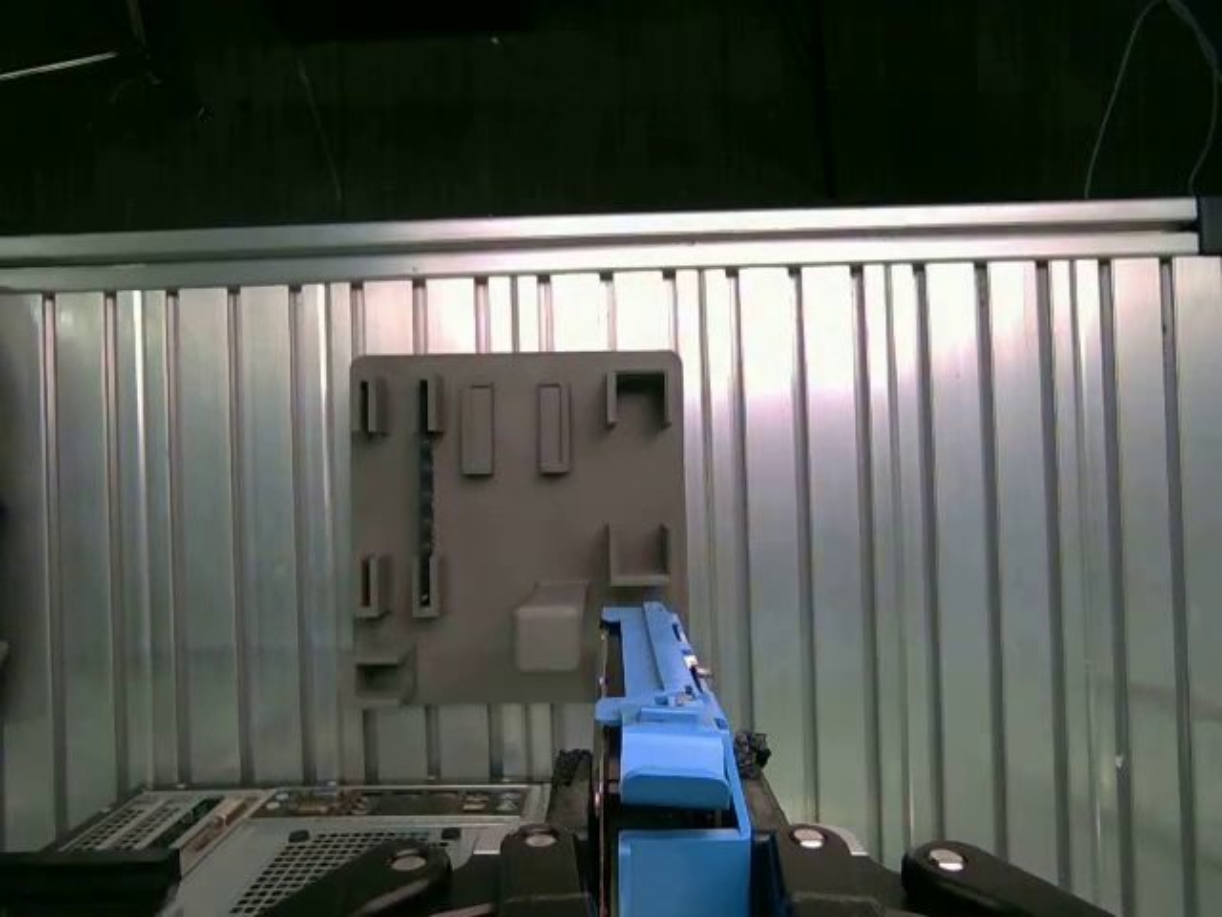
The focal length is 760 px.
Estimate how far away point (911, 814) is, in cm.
47.4
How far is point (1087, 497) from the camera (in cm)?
47.4
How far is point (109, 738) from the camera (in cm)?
47.1
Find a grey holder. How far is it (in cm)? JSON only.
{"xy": [520, 478], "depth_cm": 46.2}
